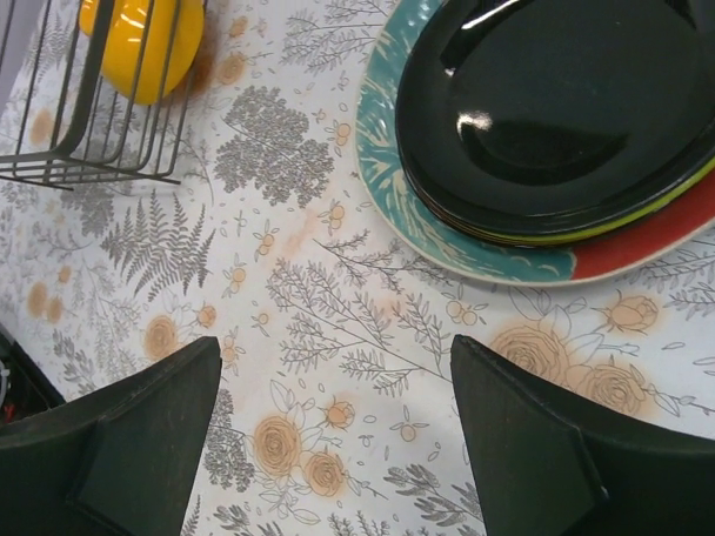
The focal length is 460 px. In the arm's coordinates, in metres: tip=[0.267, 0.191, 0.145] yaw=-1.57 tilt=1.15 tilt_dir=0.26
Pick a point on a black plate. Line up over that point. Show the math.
Black plate: pixel (554, 116)
Spot straight below the gripper: (455, 362)
Offset right in the image ≈ 0.066 m
Offset up in the image ≈ 0.106 m
Image right, in the arm's axes = (cos(yaw), sin(yaw)) = (cos(-1.57), sin(-1.57)) = (0.001, -1.000)
Image up, in the arm's axes = (-sin(yaw), cos(yaw)) = (1.000, 0.001)
Move = offset right * image right + offset up * image up = 0.066 * (0.001, -1.000) + 0.106 * (1.000, 0.001) = (0.106, -0.066) m
Target = tip + move = (0.267, 0.191) + (0.106, -0.066) = (0.373, 0.125) m
Length of the move = sqrt(0.106^2 + (-0.066)^2) = 0.125 m
Lined up before the move (within 0.02 m)? 0.125 >= 0.02, so no
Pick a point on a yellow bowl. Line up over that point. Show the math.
Yellow bowl: pixel (152, 65)
Spot straight below the gripper: (455, 362)
Offset right in the image ≈ -0.217 m
Offset up in the image ≈ 0.238 m
Image right, in the arm's axes = (cos(yaw), sin(yaw)) = (cos(-1.57), sin(-1.57)) = (0.001, -1.000)
Image up, in the arm's axes = (-sin(yaw), cos(yaw)) = (1.000, 0.001)
Move = offset right * image right + offset up * image up = -0.217 * (0.001, -1.000) + 0.238 * (1.000, 0.001) = (0.238, 0.217) m
Target = tip + move = (0.267, 0.191) + (0.238, 0.217) = (0.505, 0.408) m
Length of the move = sqrt(0.238^2 + 0.217^2) = 0.322 m
Lined up before the move (within 0.02 m)? 0.322 >= 0.02, so no
